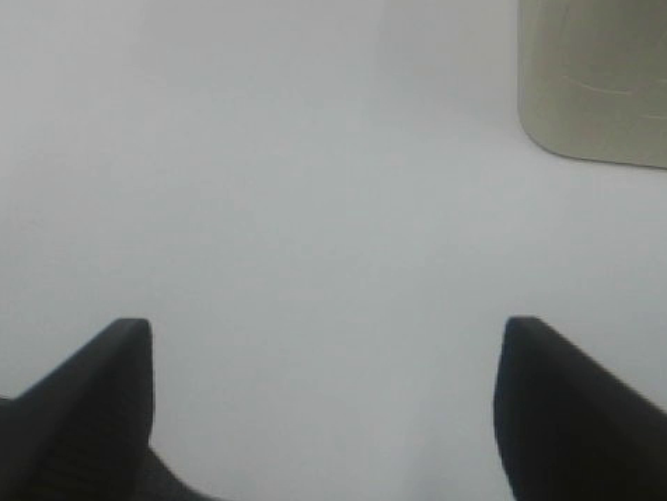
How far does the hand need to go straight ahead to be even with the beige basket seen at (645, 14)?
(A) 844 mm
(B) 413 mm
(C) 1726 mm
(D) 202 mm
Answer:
D
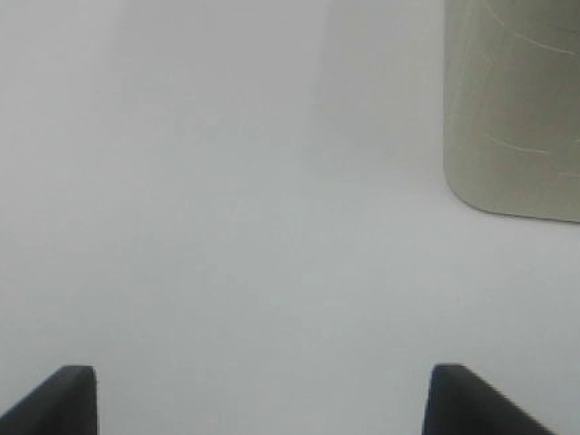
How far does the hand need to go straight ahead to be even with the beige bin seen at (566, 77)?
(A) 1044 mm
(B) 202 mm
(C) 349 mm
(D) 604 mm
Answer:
B
